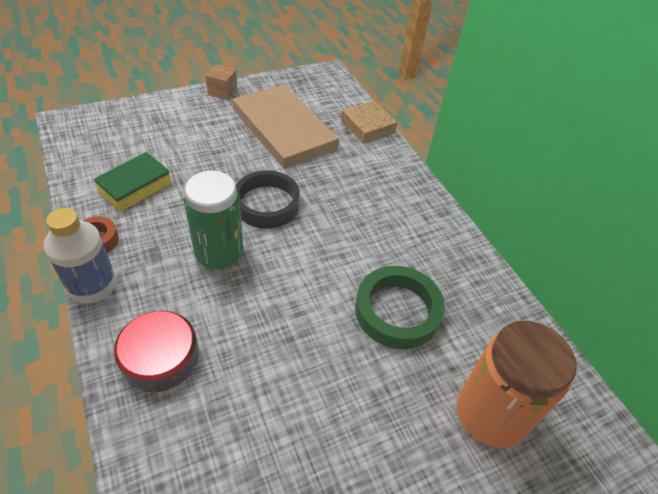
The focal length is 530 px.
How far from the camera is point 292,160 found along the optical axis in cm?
80.1

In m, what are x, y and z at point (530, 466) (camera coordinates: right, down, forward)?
(0.207, 0.225, 0.540)

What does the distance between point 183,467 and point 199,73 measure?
2221 millimetres

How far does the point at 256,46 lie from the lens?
262.6 cm

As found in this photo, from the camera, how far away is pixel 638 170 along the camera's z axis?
0.82 m

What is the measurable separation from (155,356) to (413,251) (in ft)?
1.17

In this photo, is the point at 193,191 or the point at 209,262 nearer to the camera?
the point at 193,191

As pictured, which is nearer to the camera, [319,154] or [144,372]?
[144,372]

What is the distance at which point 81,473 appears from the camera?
129.0cm

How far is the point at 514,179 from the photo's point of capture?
3.577 ft

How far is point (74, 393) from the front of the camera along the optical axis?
141.8 centimetres

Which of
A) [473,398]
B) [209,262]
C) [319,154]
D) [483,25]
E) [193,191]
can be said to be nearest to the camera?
[473,398]

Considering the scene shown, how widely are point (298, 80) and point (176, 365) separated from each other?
0.61 meters

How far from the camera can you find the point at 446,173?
1316 mm

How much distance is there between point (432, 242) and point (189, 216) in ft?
1.08

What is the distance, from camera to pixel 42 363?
1.47 meters

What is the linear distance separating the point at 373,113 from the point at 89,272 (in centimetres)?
51.2

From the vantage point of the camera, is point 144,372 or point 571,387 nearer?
point 144,372

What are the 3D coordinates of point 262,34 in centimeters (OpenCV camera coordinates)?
(-34.0, -108.7, 270.3)

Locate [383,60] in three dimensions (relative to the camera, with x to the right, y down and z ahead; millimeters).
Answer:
(273, -929, 2627)

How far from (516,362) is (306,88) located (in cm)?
65.2

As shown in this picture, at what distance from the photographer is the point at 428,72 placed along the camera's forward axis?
2.59 metres

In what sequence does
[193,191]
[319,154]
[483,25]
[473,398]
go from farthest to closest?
[483,25]
[319,154]
[193,191]
[473,398]
